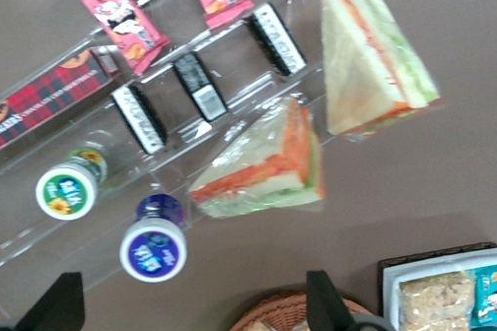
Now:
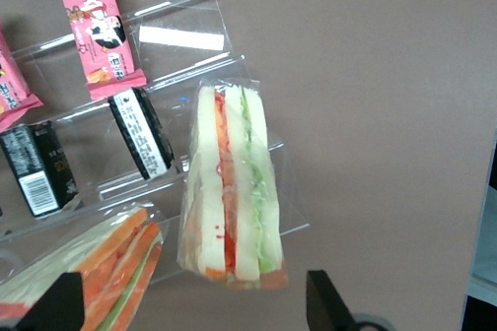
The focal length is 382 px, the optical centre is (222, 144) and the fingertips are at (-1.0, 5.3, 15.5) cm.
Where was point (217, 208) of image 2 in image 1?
[381, 67]
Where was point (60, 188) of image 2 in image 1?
[221, 97]
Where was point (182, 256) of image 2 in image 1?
[336, 123]
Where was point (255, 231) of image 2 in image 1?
[413, 78]
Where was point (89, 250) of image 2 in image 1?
[281, 125]
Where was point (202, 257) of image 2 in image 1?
[386, 97]
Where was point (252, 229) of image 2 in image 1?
[410, 76]
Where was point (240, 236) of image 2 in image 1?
[403, 82]
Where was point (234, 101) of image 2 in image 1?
out of view
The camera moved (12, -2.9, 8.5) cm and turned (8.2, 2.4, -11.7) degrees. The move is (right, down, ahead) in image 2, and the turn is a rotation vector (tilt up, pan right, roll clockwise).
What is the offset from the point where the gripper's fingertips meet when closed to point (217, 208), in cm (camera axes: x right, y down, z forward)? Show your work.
In image 1: (381, 67)
Lens distortion: small
Corrected for the turn = (381, 67) rotated by (-8.2, -2.4, 11.7) degrees = (367, 154)
Shift in x = 367 - 217 = 150 px
Pixels from centre = 367 - 222 = 145 px
Depth = (focal length * move right - pixels from centre * move ahead) / shift = (382 * 12 - 145 * 8.5) / 150 = (4584 - 1232.5) / 150 = 3351.5 / 150 = 22.3 cm
Right of the camera = (x - centre x) * depth / focal length = (217 - 222) * 22.3 / 382 = -0.3 cm
Down from the camera = (y - centre y) * depth / focal length = (208 - 144) * 22.3 / 382 = 3.7 cm
Offset = (right, down, depth) - fingertips = (-0.3, 3.7, 22.3) - (-1.0, 5.3, 15.5) = (0.7, -1.6, 6.8) cm
If I closed now, would that point be between the fingertips? no
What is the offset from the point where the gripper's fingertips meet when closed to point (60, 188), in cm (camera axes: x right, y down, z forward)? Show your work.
In image 1: (221, 97)
Lens distortion: small
Corrected for the turn = (221, 97) rotated by (-8.2, -2.4, 11.7) degrees = (209, 151)
Shift in x = 209 - 60 = 149 px
Pixels from centre = 209 - 222 = -13 px
Depth = (focal length * move right - pixels from centre * move ahead) / shift = (382 * 12 - (-13) * 8.5) / 149 = (4584 - (-110.5)) / 149 = 4694.5 / 149 = 31.5 cm
Right of the camera = (x - centre x) * depth / focal length = (60 - 222) * 31.5 / 382 = -13.4 cm
Down from the camera = (y - centre y) * depth / focal length = (188 - 144) * 31.5 / 382 = 3.6 cm
Offset = (right, down, depth) - fingertips = (-13.4, 3.6, 31.5) - (-1.0, 5.3, 15.5) = (-12.4, -1.7, 16.0) cm
If I closed now, would that point be between the fingertips? no
